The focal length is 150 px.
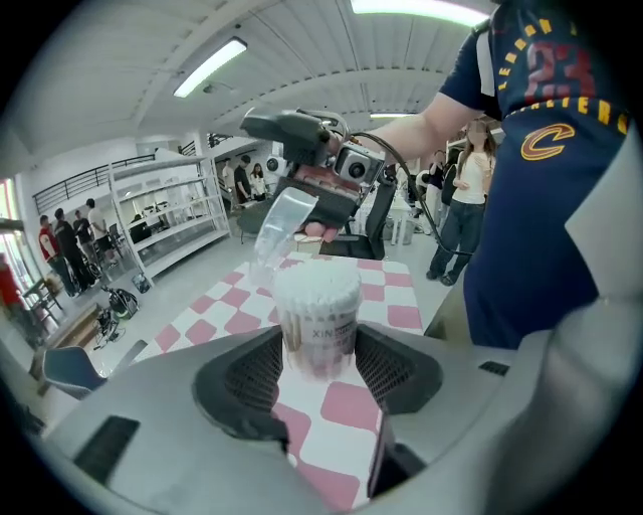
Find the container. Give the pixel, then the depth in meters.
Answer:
(318,316), 0.071 meters

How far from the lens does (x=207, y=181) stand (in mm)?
2791

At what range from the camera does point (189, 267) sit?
2.168 meters

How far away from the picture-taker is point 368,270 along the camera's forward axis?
0.477 m

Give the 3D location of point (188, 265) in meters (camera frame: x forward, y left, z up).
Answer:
(2.215, 2.360, -0.190)

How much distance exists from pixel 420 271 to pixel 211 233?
415.8cm

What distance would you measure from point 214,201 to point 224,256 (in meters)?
1.581

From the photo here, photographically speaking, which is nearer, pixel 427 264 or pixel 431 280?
pixel 431 280

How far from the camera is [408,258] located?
2.078m

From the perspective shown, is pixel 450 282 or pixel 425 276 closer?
pixel 450 282

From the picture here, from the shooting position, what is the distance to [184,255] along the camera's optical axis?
7.431 ft

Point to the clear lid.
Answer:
[280,228]

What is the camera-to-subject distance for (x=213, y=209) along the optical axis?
309.6 centimetres

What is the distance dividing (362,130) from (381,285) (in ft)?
21.447

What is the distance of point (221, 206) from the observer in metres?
3.034

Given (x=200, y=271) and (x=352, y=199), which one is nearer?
(x=352, y=199)

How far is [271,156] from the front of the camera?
16.8cm

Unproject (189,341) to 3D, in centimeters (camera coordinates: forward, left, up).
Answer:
(26.0, 30.6, -20.4)

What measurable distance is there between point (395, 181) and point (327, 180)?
1.132 m
